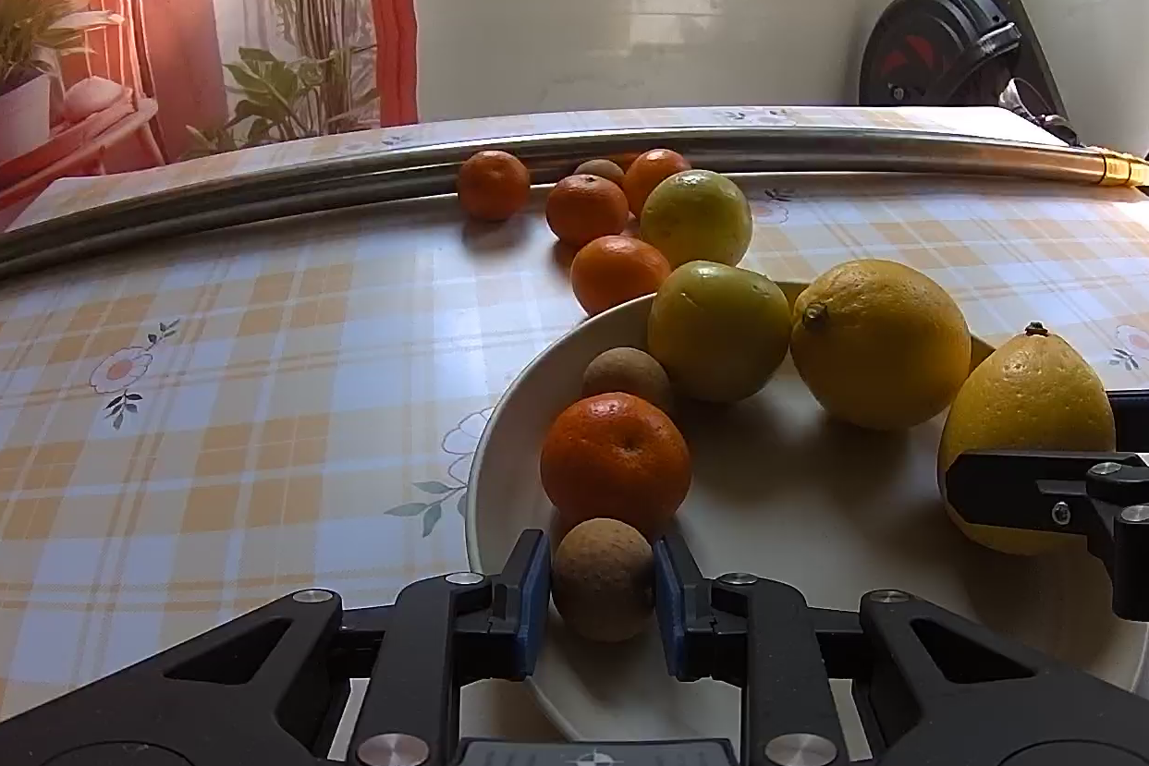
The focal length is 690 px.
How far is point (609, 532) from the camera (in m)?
0.139
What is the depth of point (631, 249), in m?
0.256
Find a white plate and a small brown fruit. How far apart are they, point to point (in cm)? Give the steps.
White plate: at (806, 500), depth ≈ 19.7 cm
Small brown fruit: at (601, 562), depth ≈ 13.5 cm
Offset in the image plane ≈ 6.1 cm
Depth offset = 19.7 − 13.5 = 6.2 cm
Distance = √(offset in the image plane² + depth offset²) = √(6.1² + 6.2²) = 8.7 cm
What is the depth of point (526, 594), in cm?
11.1
